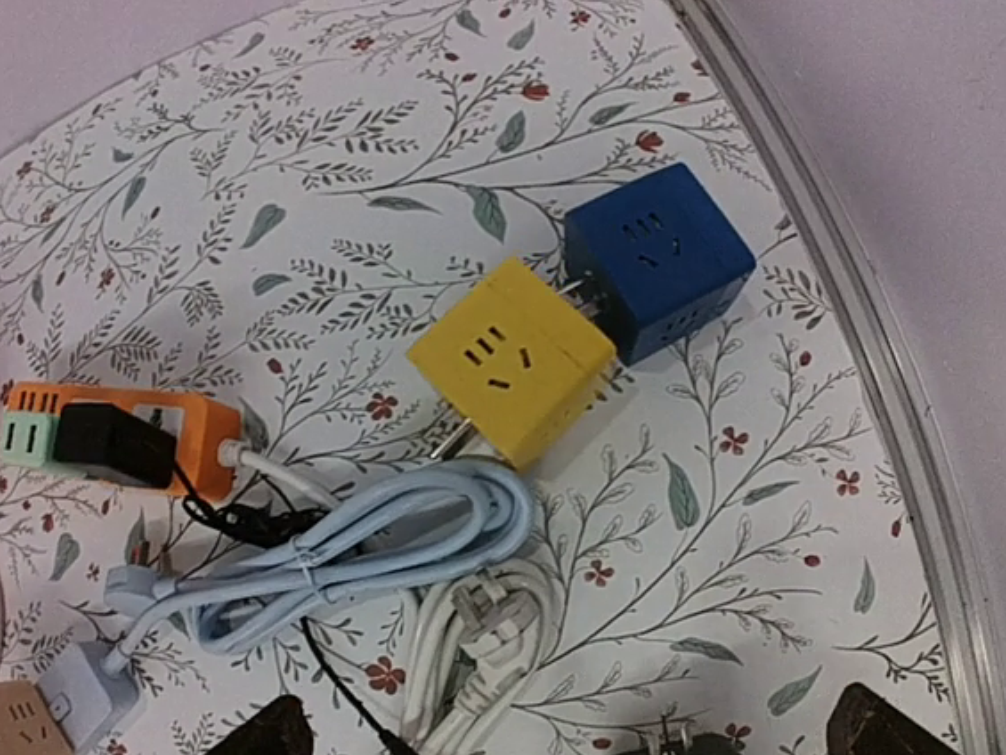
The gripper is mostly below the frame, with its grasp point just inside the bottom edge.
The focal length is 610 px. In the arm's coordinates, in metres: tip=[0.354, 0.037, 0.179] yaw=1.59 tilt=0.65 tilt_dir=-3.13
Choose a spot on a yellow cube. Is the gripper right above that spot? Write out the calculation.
Yellow cube: at (510, 362)
Where the gripper would land: (566, 624)
Gap right in the picture ≈ -0.018 m
Gap up in the picture ≈ 0.101 m
Picture right, in the arm's axes = (cos(yaw), sin(yaw)) = (cos(1.59), sin(1.59)) = (-0.019, 1.000)
Picture up, in the arm's axes = (-sin(yaw), cos(yaw)) = (-1.000, -0.019)
Move = gap right · picture right + gap up · picture up = -0.018 · (-0.019, 1.000) + 0.101 · (-1.000, -0.019) = (-0.101, -0.020) m
Target = tip + move = (0.354, 0.037) + (-0.101, -0.020) = (0.253, 0.017) m
Distance to move = √((-0.101)² + (-0.020)²) = 0.103 m
Lined up (within 0.02 m)? 0.103 ≥ 0.02, so no
